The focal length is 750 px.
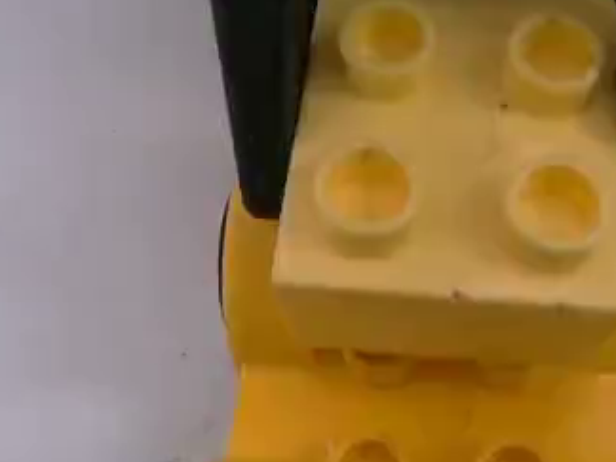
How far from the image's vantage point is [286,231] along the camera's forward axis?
0.07 m

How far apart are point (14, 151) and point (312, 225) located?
97mm

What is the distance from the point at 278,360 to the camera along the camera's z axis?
0.302 feet

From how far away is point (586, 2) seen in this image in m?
0.08

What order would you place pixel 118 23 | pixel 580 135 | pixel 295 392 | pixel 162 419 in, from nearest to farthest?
pixel 580 135, pixel 295 392, pixel 162 419, pixel 118 23

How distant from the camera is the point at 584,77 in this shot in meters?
0.07

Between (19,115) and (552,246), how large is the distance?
121 mm

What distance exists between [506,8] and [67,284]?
0.09 metres

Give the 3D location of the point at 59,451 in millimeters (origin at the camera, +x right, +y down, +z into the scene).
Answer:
(-35, 32, 114)

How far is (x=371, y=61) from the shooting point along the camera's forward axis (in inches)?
2.91

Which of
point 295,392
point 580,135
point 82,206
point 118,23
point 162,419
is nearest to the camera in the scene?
point 580,135

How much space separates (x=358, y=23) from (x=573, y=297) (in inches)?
1.36

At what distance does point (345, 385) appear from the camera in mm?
88

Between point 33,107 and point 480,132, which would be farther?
point 33,107

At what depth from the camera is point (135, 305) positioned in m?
0.13

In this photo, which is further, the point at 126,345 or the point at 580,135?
the point at 126,345

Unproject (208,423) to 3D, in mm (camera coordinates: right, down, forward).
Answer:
(-14, 28, 113)

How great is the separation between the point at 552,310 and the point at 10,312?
0.10 m

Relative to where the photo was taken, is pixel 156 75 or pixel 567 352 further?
pixel 156 75

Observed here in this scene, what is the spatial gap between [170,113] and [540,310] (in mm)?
101

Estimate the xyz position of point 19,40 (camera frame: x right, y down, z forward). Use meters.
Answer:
(-0.059, -0.039, 0.165)

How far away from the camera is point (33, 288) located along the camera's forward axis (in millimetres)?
131

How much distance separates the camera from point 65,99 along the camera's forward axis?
154mm
